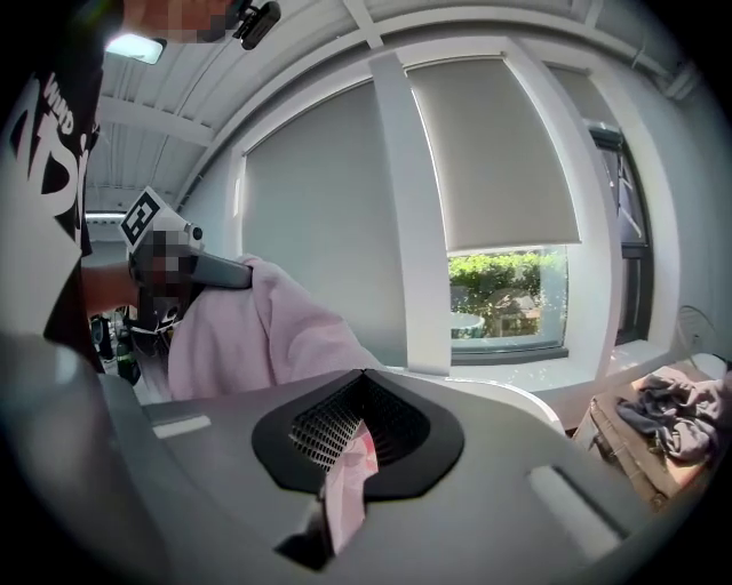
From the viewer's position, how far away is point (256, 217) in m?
1.35

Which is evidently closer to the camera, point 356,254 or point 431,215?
point 431,215

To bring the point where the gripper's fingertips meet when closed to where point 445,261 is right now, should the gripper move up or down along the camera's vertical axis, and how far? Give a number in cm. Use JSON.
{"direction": "up", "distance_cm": 16.7}

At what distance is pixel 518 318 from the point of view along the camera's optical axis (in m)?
0.87

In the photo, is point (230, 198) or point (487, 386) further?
point (230, 198)

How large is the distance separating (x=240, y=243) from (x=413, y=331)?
1.74 metres

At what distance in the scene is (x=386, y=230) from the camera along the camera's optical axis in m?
0.94

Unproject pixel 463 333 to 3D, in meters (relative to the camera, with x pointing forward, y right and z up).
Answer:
(1.020, 0.628, -0.292)

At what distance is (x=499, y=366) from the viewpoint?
0.82 metres

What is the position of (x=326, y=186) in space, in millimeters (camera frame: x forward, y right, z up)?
(1053, -269, 681)

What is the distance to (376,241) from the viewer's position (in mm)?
968

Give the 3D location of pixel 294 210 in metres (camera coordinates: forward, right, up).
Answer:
(1.174, -0.536, 0.575)

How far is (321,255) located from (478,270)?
99.3 cm

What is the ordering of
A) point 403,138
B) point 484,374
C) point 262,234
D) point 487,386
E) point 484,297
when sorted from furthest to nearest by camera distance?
1. point 262,234
2. point 484,297
3. point 484,374
4. point 403,138
5. point 487,386

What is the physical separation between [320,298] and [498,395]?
1.11 metres

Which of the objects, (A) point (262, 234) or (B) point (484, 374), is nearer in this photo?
(B) point (484, 374)

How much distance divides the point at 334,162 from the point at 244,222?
1088 mm

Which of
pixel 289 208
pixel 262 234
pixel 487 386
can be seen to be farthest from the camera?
pixel 262 234

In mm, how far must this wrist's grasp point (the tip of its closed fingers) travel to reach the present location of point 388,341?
940

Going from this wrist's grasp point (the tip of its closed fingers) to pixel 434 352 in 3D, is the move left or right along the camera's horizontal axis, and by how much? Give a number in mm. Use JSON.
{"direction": "right", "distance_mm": 317}

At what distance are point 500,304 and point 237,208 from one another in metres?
2.37

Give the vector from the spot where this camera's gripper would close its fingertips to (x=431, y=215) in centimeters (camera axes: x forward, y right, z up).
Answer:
(58.5, 28.8, 36.7)

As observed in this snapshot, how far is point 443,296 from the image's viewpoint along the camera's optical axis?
0.71 meters

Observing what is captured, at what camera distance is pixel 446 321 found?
710 mm

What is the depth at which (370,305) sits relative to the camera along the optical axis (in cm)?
102.2

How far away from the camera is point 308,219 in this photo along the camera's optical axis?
1132mm

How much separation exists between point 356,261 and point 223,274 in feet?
2.95
